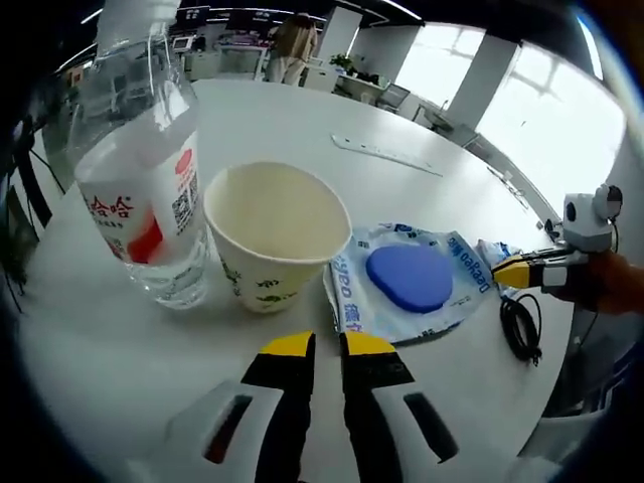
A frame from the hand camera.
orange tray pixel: Not found
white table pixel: column 302, row 116
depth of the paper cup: 13.8 cm
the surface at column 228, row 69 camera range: 161.9 cm
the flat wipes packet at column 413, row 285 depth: 18.2 cm
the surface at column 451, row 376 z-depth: 13.9 cm
